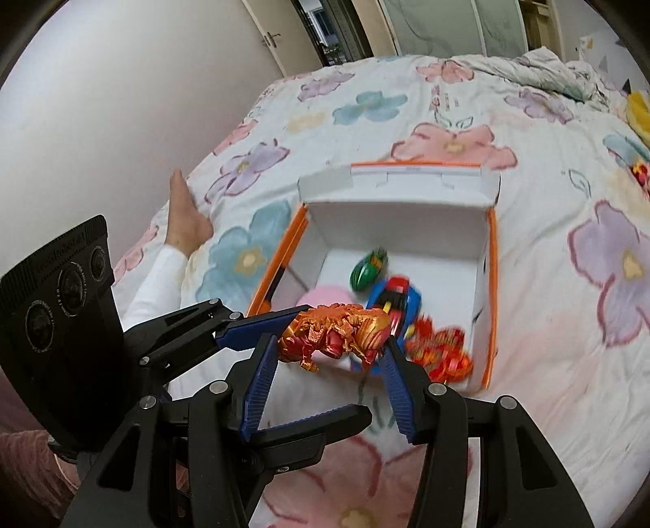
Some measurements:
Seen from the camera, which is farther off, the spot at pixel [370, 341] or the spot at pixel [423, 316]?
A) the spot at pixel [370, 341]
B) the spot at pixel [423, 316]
B)
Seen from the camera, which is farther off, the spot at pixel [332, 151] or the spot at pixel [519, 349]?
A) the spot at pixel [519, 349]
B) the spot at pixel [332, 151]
B)
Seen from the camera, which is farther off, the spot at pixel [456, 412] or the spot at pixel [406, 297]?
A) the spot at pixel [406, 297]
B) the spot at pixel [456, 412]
A)
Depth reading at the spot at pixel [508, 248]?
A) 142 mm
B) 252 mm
B)
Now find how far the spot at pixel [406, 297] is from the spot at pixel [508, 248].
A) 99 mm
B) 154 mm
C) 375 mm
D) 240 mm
B)
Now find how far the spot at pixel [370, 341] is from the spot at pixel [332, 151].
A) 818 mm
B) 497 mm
B)
